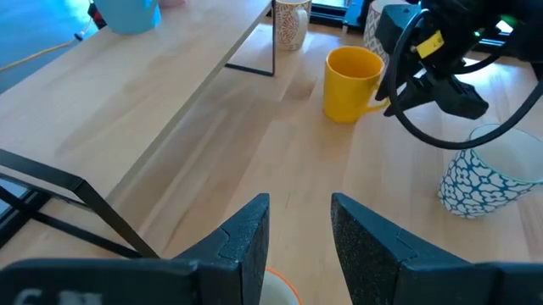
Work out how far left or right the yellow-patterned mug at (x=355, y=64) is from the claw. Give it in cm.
right 12.8 cm
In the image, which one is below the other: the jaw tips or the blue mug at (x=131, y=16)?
the jaw tips
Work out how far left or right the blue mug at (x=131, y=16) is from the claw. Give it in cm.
left 19.8 cm
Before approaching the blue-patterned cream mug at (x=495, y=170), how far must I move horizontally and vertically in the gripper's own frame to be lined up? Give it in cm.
right 22.1 cm / down 5.7 cm
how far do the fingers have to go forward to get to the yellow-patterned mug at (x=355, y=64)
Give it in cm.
39.9 cm
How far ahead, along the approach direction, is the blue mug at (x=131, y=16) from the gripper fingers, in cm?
29.9 cm
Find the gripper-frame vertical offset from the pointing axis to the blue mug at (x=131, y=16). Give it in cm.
up 10.5 cm
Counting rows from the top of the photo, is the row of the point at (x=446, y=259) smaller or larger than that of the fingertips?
larger
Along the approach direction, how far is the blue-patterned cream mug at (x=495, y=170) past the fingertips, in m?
0.167 m
